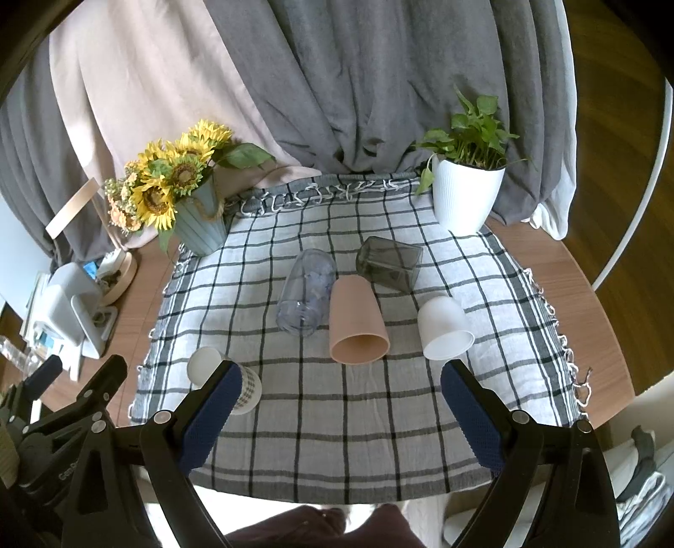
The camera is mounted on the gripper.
### depth from camera for the surface at (x=455, y=392)
In centimeters, please.
9.3 cm

### depth from camera for the surface at (x=450, y=422)
In centimeters, please.
27.1 cm

### depth from camera for the surface at (x=206, y=199)
In centimeters, please.
43.4 cm

### depth from camera for the surface at (x=497, y=243)
In centimeters, please.
43.7 cm

### depth from camera for the surface at (x=227, y=82)
In centimeters, please.
39.4 cm

